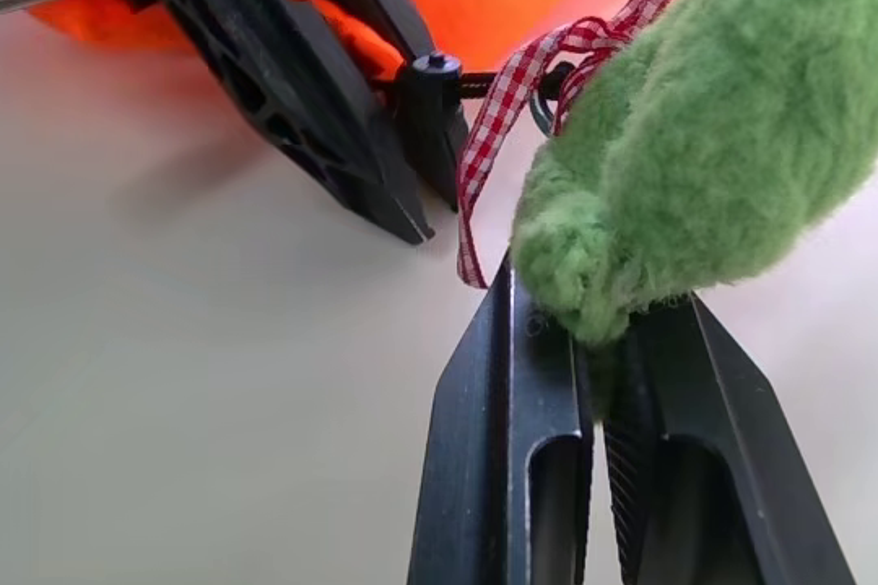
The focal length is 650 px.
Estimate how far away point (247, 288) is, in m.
0.130
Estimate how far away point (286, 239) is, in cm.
13.7
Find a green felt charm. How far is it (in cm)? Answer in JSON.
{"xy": [750, 109], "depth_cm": 5.8}
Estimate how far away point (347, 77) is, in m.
0.123
